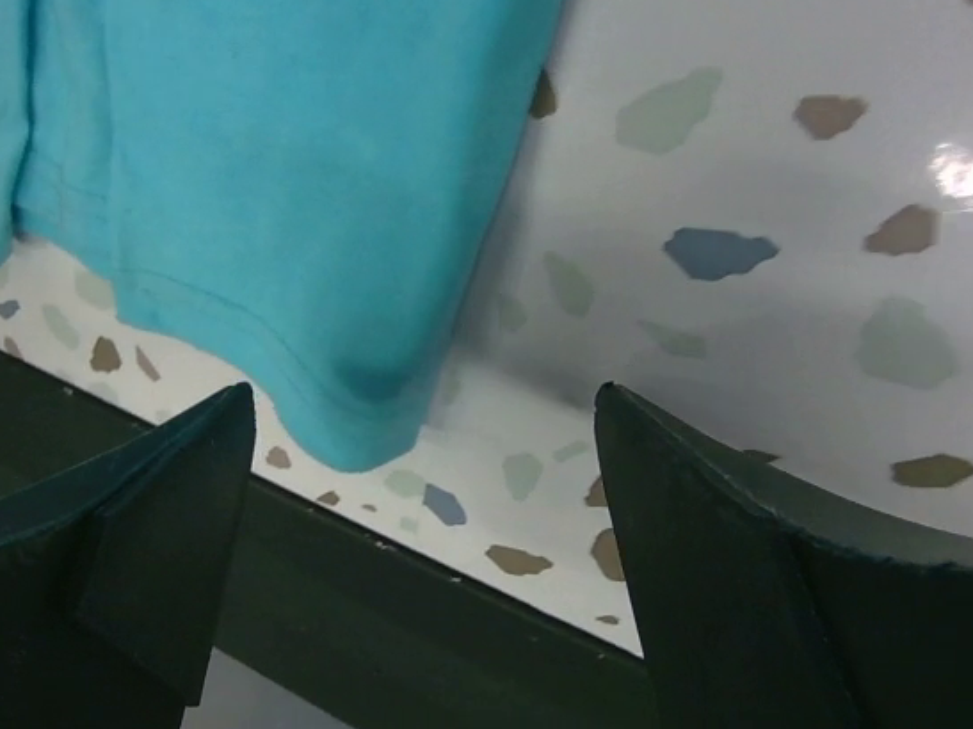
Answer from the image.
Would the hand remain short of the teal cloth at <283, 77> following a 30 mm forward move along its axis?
yes
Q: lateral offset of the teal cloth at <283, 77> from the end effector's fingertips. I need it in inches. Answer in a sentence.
The arm's lateral step to align the jaws with the teal cloth at <283, 77> is 1.2 in to the left.
